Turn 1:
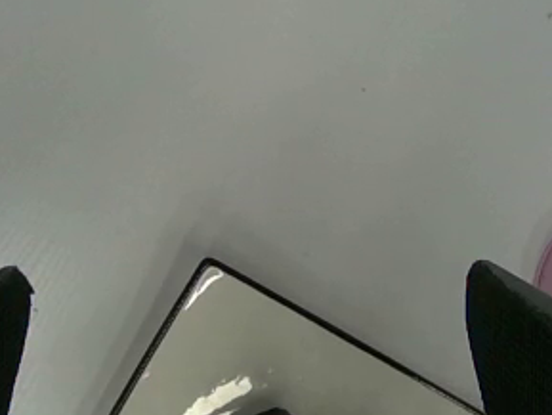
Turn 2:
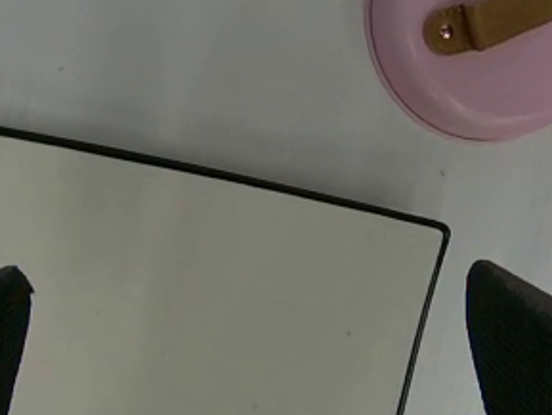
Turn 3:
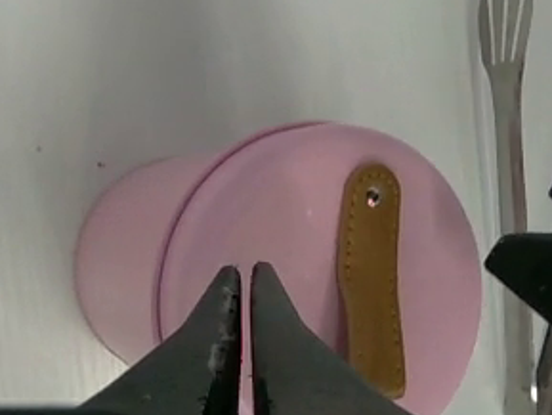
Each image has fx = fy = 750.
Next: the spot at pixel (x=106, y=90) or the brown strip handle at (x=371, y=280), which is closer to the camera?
brown strip handle at (x=371, y=280)

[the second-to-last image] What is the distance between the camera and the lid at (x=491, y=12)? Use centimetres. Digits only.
30.2

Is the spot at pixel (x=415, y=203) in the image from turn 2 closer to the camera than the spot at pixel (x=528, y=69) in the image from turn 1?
Yes

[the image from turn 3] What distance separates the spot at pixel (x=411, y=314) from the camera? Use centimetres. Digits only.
23.0

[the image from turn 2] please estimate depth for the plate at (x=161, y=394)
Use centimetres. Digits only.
30.4

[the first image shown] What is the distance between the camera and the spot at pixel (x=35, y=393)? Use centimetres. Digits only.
34.2

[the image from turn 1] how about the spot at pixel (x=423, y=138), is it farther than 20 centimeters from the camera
Yes

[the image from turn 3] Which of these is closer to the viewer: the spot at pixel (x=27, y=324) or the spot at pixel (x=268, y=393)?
spot at pixel (x=268, y=393)

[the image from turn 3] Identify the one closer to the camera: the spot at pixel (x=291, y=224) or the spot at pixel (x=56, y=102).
spot at pixel (x=291, y=224)

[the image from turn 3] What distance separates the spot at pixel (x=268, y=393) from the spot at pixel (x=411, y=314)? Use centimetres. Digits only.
15.1

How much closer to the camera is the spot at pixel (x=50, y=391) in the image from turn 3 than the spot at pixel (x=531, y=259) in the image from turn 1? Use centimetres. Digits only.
7.6

